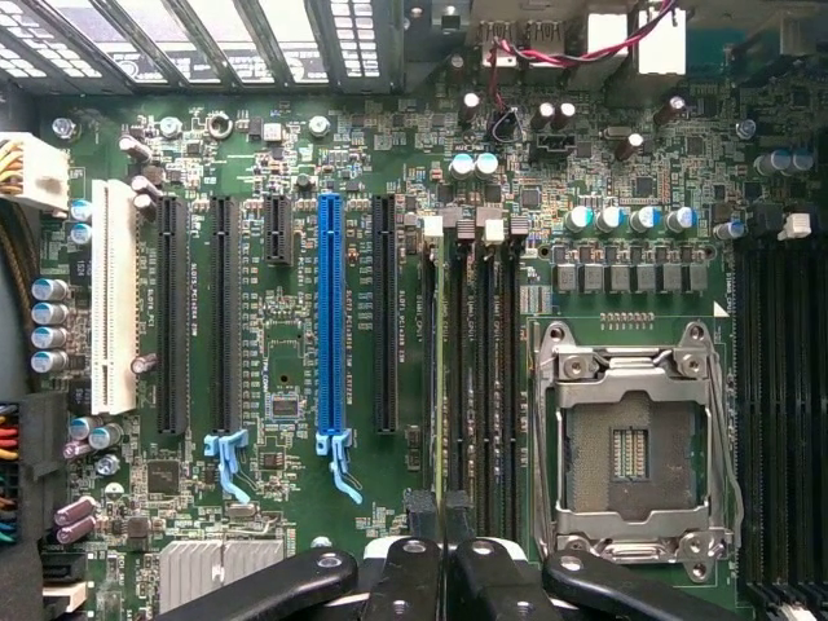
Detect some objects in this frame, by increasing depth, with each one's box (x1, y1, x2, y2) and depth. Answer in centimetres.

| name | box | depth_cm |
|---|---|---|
| white power connector | [0, 132, 69, 213] | 18.1 |
| silver metal heatsink | [159, 541, 285, 613] | 18.9 |
| green computer motherboard | [41, 78, 825, 621] | 20.0 |

